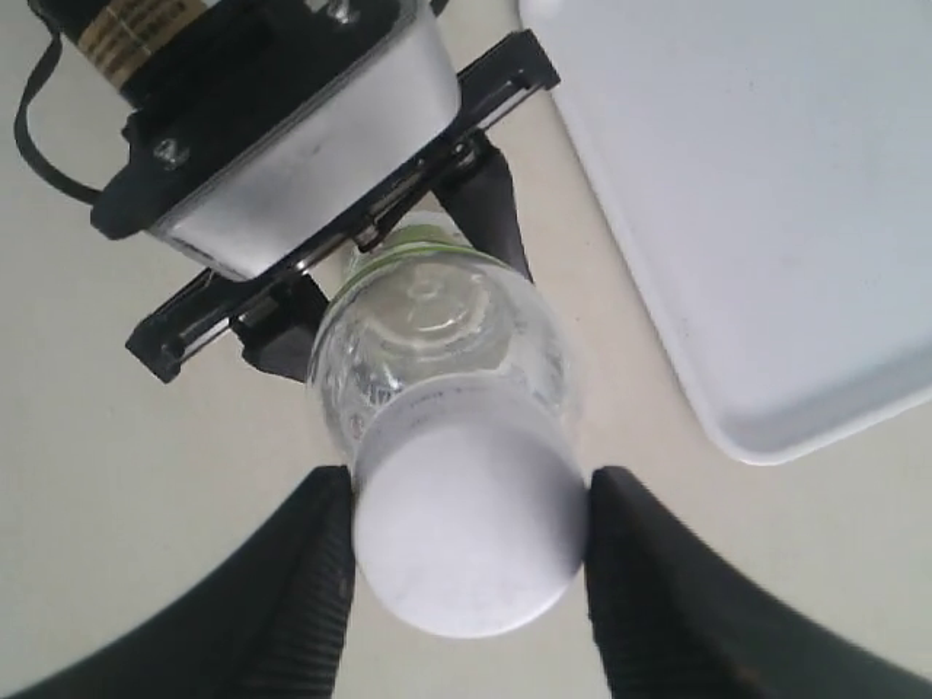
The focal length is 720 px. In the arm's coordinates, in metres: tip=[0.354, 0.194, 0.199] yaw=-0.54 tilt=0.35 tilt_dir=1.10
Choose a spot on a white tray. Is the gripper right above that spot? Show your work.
White tray: at (757, 191)
Where the gripper would land: (469, 389)
Gap right in the image ≈ 0.136 m
Gap up in the image ≈ 0.096 m
Image right, in the arm's axes = (cos(yaw), sin(yaw)) = (cos(-0.54), sin(-0.54)) = (0.858, -0.514)
Image up, in the arm's axes = (-sin(yaw), cos(yaw)) = (0.514, 0.858)
Move = gap right × image right + gap up × image up = 0.136 × (0.858, -0.514) + 0.096 × (0.514, 0.858) = (0.166, 0.012) m
Goal = tip + move = (0.354, 0.194) + (0.166, 0.012) = (0.520, 0.206) m
Distance to move = √(0.166² + 0.012²) = 0.166 m
Lined up (within 0.02 m)? 0.166 ≥ 0.02, so no
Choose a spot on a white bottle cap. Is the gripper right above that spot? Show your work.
White bottle cap: at (466, 526)
Where the gripper would land: (469, 389)
Gap right in the image ≈ -0.001 m
Gap up in the image ≈ 0.007 m, after correcting for the viewing angle (in raw pixels, the point is below the landing spot)
Image right, in the arm's axes = (cos(yaw), sin(yaw)) = (cos(-0.54), sin(-0.54)) = (0.858, -0.514)
Image up, in the arm's axes = (-sin(yaw), cos(yaw)) = (0.514, 0.858)
Move = gap right × image right + gap up × image up = -0.001 × (0.858, -0.514) + 0.007 × (0.514, 0.858) = (0.003, 0.007) m
Goal = tip + move = (0.354, 0.194) + (0.003, 0.007) = (0.357, 0.201) m
Distance to move = √(0.003² + 0.007²) = 0.008 m
Lined up (within 0.02 m)? 0.008 < 0.02, so yes
